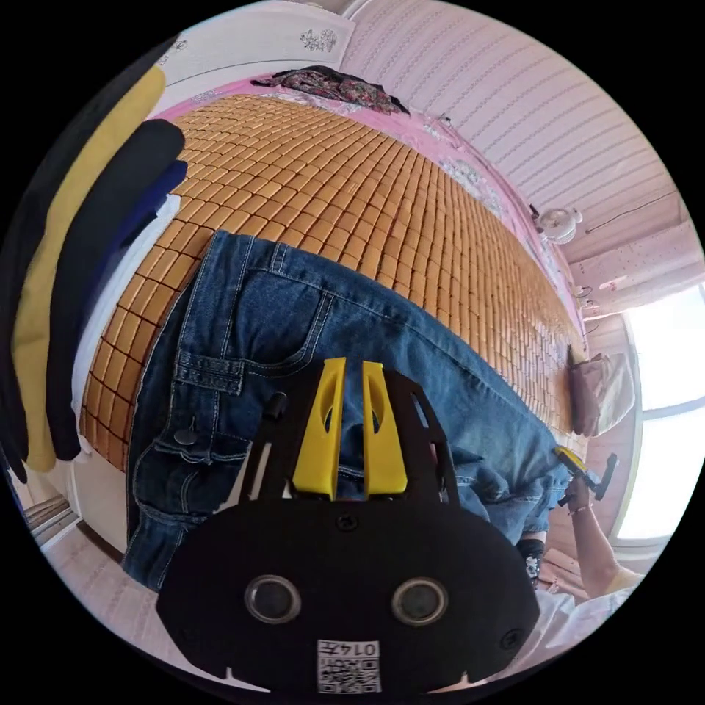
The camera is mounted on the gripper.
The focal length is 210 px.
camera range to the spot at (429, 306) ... 263 mm
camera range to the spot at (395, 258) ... 259 mm
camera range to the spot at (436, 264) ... 291 mm
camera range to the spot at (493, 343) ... 320 mm
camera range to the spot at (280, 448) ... 70 mm
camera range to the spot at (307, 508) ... 48 mm
